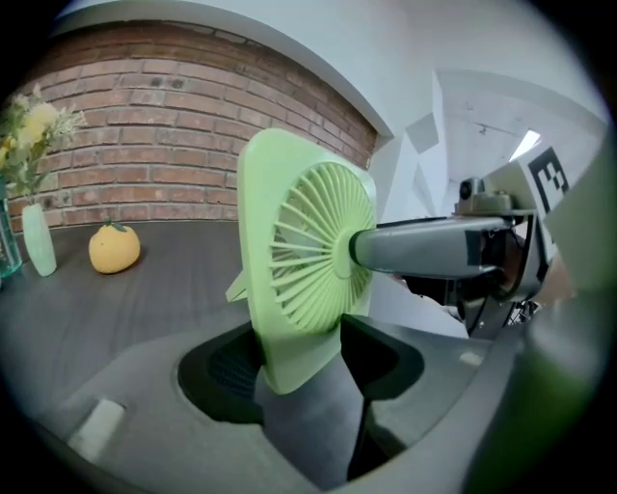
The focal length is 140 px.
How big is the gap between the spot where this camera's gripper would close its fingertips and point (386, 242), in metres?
0.075

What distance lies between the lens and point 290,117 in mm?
470

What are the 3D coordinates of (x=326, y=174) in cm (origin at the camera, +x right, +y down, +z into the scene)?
(1.3, -4.5, 8.7)

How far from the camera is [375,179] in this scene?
871mm

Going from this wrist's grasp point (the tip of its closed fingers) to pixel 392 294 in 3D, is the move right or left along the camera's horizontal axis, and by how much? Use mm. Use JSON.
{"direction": "right", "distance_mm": 195}

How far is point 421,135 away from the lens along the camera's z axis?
2.309 feet

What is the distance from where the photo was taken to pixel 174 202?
14.36 inches

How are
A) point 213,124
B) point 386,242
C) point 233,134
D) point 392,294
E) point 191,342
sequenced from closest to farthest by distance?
point 386,242, point 191,342, point 392,294, point 213,124, point 233,134

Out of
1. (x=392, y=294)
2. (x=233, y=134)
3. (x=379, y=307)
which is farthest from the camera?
(x=233, y=134)

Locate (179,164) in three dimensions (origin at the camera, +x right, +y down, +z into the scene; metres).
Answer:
(-0.388, -0.248, 0.332)

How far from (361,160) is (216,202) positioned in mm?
849

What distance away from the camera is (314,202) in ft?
0.278

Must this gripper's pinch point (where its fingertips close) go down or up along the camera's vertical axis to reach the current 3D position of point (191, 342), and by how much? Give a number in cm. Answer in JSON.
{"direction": "down", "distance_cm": 5.0}

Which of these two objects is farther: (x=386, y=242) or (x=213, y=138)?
(x=213, y=138)

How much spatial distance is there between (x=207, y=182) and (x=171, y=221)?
0.177 metres

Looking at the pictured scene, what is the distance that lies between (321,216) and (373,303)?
24.3cm

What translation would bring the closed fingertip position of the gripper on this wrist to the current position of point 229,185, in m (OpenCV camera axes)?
(-0.274, -0.261, 0.350)

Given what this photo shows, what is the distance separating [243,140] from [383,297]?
0.625m

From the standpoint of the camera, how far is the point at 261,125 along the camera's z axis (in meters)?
0.429

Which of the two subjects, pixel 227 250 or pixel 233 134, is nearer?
pixel 227 250

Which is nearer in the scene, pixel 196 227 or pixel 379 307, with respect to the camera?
pixel 379 307

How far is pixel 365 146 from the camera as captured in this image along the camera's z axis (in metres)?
0.788

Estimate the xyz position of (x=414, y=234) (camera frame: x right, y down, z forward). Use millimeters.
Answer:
(53, -5, 62)

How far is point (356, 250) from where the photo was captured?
86 mm

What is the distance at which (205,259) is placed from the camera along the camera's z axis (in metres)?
0.260

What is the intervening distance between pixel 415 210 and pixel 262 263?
2.254m

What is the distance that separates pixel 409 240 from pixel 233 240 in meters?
0.390
